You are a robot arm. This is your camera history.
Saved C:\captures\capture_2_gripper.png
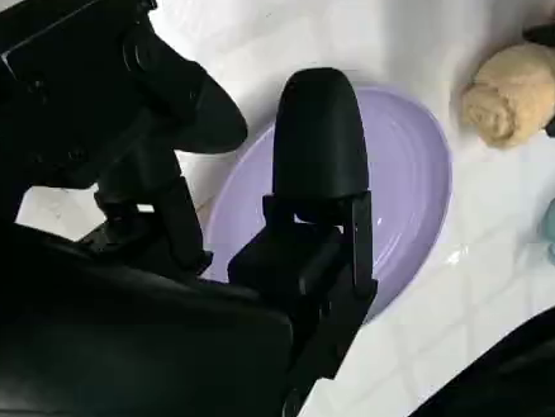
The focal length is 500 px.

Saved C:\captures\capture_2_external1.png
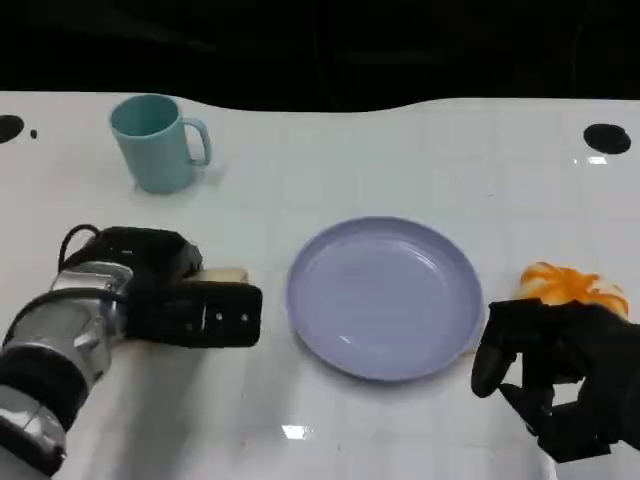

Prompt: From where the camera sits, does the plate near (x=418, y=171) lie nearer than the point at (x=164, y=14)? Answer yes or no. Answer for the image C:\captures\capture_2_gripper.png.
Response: No

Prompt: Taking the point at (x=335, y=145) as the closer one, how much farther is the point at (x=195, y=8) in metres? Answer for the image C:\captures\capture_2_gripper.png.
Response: 0.136 m

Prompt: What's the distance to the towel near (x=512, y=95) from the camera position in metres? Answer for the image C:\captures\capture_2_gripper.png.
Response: 0.329 m

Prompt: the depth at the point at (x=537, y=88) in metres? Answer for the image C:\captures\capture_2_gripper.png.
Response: 0.328 m

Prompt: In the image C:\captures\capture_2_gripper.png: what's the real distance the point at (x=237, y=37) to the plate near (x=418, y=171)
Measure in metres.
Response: 0.178 m

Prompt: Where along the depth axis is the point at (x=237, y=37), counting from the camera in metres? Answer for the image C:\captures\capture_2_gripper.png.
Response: 0.270 m

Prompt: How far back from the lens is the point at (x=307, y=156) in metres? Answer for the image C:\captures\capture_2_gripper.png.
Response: 0.117 m

